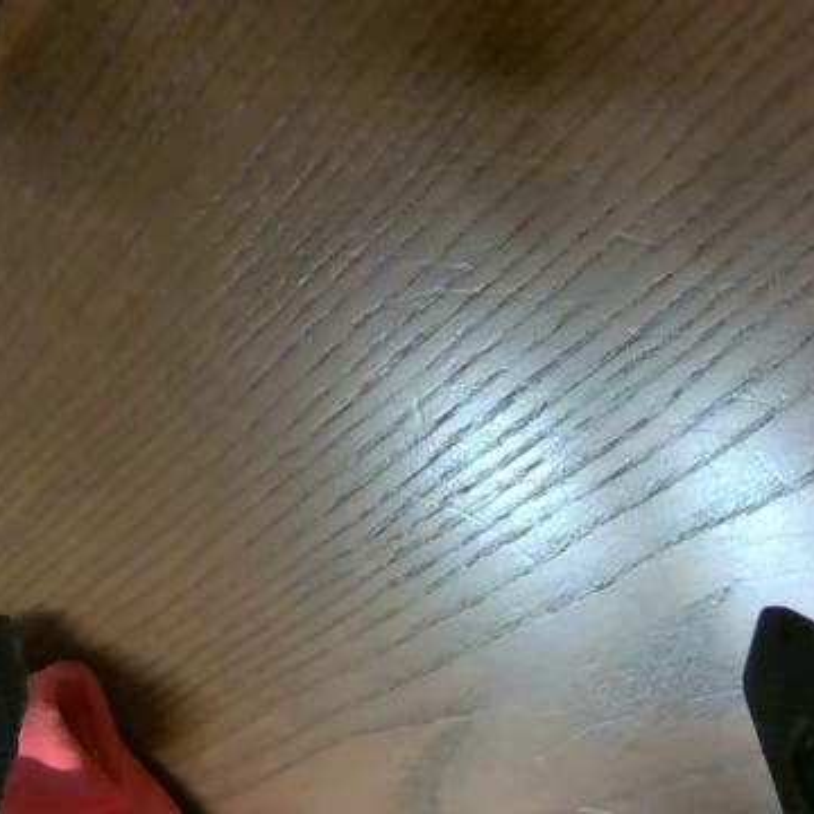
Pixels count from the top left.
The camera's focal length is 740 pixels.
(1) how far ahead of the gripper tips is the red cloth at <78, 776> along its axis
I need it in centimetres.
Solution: approx. 7.6 centimeters
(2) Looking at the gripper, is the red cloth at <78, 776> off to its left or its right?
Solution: left
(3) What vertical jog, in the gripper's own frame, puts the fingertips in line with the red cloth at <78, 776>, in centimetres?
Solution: down: 11.6 centimeters
